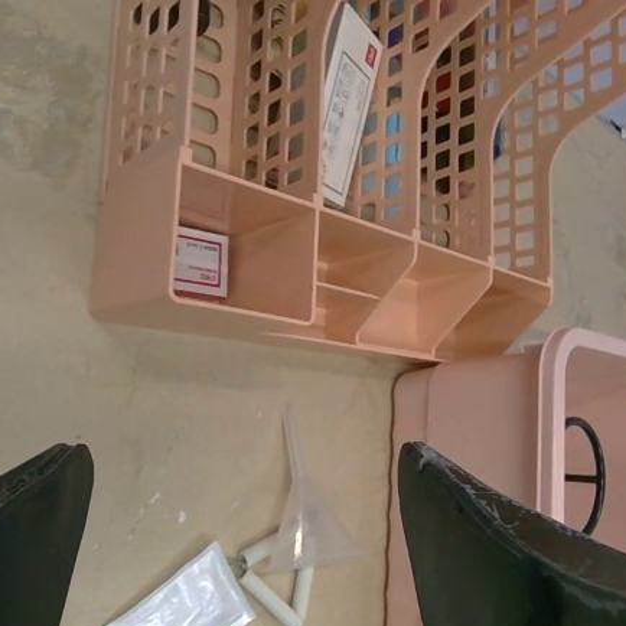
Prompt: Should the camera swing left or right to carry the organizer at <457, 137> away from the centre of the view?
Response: left

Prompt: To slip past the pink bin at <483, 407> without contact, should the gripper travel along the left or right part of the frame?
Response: left

